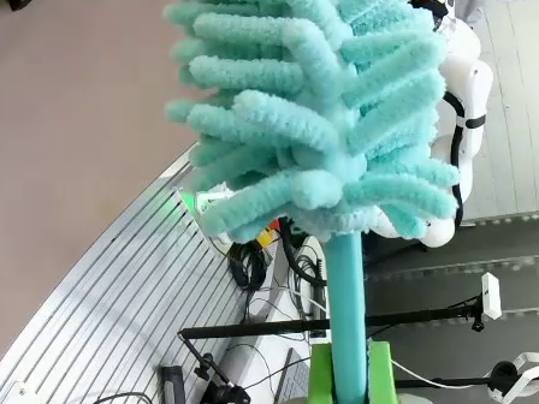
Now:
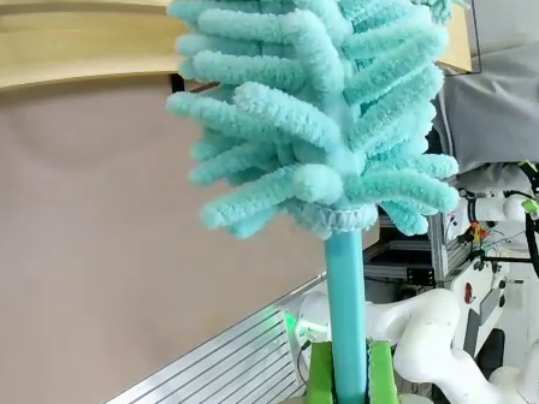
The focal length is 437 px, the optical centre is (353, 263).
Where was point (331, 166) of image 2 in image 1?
moved
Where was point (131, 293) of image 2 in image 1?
[20, 212]
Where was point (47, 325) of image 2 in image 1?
out of view
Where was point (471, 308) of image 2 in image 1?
hidden
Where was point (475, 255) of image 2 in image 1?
hidden
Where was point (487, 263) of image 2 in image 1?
hidden
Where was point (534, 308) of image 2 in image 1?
hidden
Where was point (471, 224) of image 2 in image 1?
hidden
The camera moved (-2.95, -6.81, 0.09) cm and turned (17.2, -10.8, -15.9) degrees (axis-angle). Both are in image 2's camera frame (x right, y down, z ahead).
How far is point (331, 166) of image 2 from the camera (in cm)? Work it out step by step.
Match in image 1: it moved, so can't triangulate
Depth ≈ 10.0 cm
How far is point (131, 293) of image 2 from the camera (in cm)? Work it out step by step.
Match in image 1: (20, 212)
Lens distortion: too large to triangulate
Depth ≈ 57.0 cm
